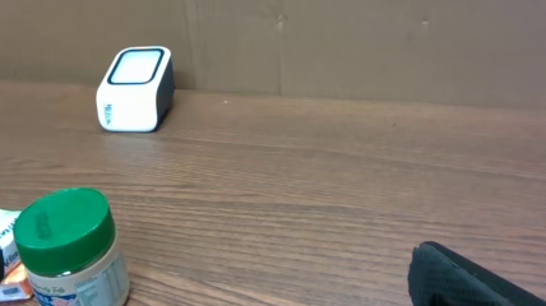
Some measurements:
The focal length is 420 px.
Q: fingertips to the jar @ (65, 233) under 13 centimeters?
A: nope
